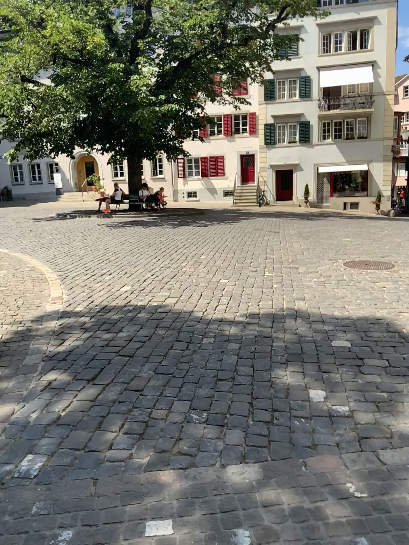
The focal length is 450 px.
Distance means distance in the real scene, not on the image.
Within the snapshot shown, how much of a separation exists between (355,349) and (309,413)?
3.97 feet

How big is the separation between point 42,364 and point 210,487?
84.1 inches

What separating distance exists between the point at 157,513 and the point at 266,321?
284 centimetres

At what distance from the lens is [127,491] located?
7.19 ft

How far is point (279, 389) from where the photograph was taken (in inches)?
128

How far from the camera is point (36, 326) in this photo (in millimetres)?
4781

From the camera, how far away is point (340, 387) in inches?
128

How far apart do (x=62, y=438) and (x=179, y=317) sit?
7.64 ft

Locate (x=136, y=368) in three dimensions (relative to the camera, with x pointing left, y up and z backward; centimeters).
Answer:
(55, -78, -363)

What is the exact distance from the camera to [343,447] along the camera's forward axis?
99.8 inches

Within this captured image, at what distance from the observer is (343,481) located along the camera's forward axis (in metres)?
2.23

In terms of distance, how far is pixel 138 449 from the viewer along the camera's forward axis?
256cm

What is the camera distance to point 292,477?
7.46 feet

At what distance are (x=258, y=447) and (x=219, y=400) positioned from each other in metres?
0.59

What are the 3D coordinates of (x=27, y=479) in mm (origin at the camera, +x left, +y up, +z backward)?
(912, -1069, -2330)

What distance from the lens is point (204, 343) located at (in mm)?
4156

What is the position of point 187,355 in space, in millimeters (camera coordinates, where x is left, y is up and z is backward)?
(153, -722, -3871)
